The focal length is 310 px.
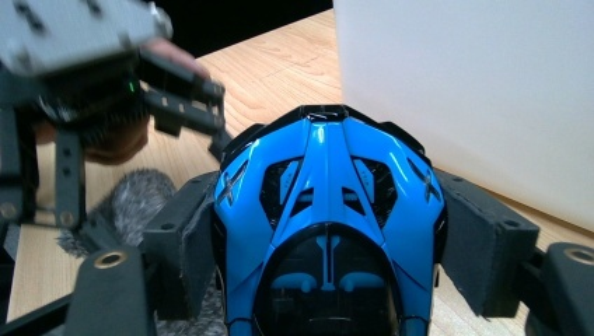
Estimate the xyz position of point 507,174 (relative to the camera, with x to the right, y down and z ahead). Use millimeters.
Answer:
(139, 4, 200)

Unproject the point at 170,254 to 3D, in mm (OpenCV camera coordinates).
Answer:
(-27, 18, 64)

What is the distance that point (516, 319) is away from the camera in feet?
0.535

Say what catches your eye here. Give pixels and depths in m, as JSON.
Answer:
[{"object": "blue toy car", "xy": [327, 231], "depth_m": 0.070}]

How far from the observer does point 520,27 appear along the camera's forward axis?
0.482 ft

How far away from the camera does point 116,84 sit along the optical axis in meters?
0.167

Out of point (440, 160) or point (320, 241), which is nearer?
point (320, 241)

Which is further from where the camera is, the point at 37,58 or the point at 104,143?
the point at 104,143

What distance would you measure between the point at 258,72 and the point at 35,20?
0.321m

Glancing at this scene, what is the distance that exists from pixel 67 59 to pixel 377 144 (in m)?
0.144

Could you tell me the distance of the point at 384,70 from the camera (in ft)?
0.718

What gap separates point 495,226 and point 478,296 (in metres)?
0.018

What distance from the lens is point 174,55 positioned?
189 millimetres

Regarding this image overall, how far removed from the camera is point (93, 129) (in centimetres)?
16.6

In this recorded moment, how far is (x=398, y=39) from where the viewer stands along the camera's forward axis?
0.643 feet

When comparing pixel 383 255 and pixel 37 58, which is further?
pixel 37 58

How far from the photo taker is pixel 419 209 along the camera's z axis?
0.073m

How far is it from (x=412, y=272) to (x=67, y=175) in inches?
6.47
